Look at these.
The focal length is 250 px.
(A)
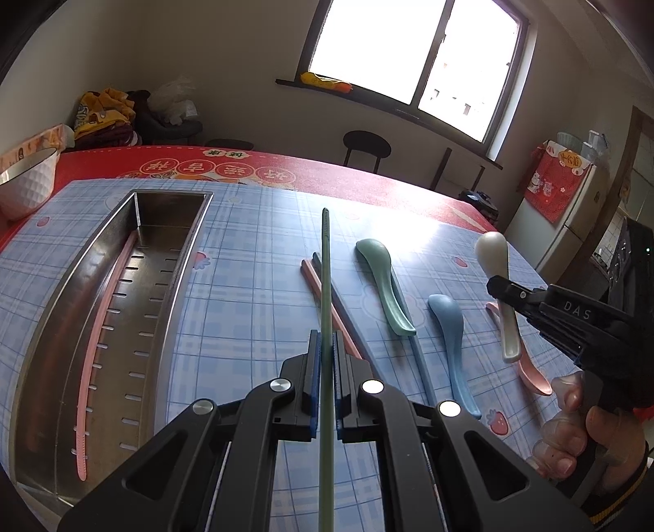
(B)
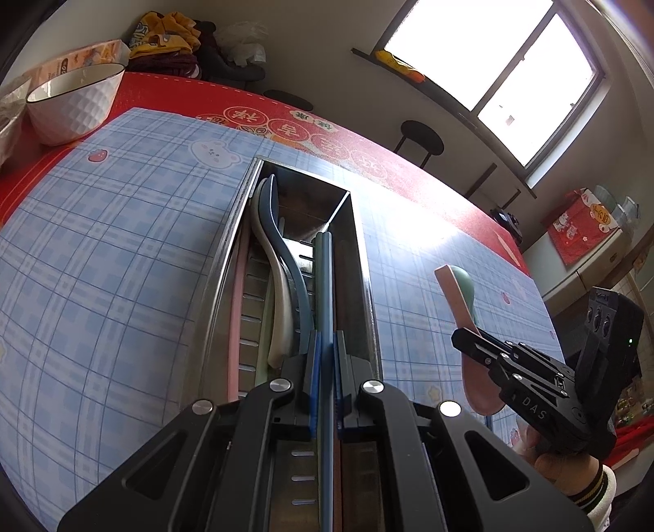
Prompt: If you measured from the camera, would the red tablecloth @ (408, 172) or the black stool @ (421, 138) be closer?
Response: the red tablecloth

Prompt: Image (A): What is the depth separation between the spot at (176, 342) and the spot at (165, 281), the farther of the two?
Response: 33mm

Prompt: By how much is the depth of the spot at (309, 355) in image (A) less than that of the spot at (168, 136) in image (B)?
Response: 118mm

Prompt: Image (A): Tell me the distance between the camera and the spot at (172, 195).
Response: 207mm

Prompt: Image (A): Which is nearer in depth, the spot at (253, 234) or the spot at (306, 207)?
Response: the spot at (253, 234)

